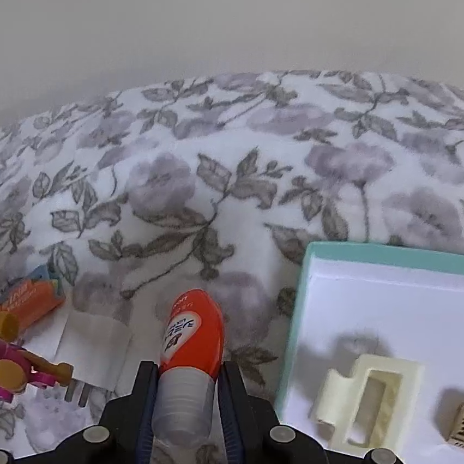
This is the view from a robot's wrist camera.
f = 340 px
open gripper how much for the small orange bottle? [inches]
Best guess: 0.8 inches.
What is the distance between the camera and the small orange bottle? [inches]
The depth is 4.5 inches.
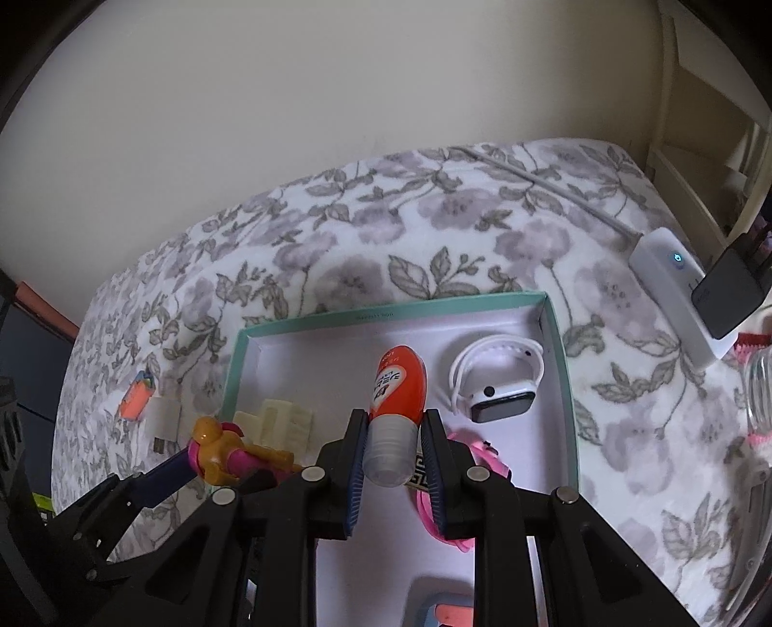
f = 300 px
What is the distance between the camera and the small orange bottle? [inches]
The depth is 4.5 inches.
